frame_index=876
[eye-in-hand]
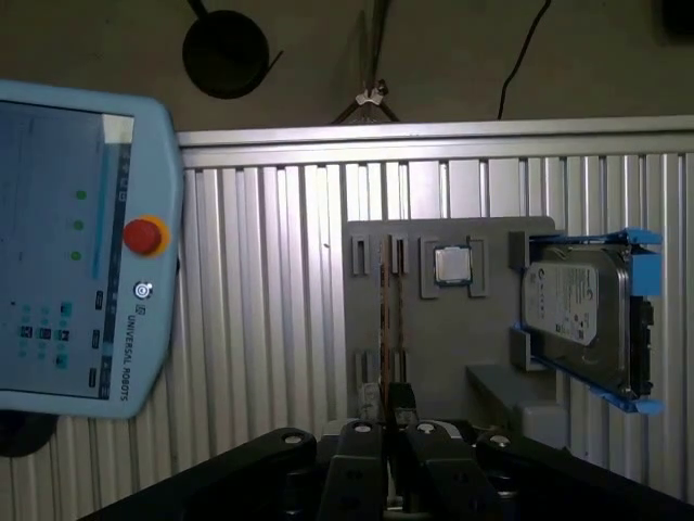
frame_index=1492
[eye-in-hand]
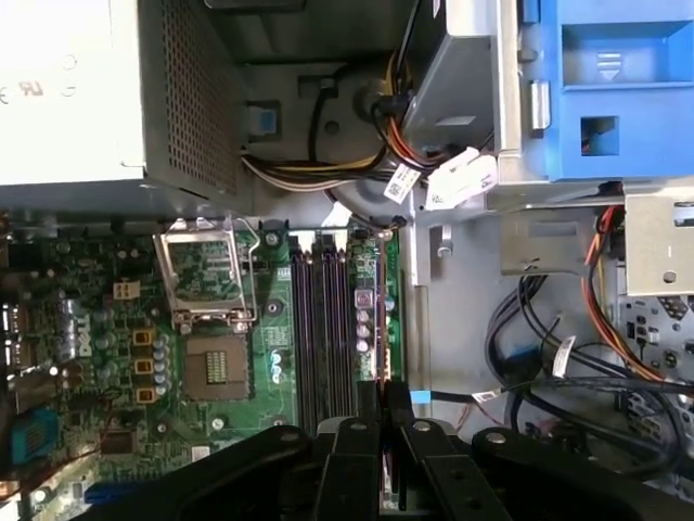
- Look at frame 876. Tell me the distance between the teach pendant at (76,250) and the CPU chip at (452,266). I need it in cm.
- 34.7 cm
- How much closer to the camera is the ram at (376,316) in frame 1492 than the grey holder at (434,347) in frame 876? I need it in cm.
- 15.8 cm
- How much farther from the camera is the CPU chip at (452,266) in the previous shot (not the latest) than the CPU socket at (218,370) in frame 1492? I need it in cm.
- 13.2 cm
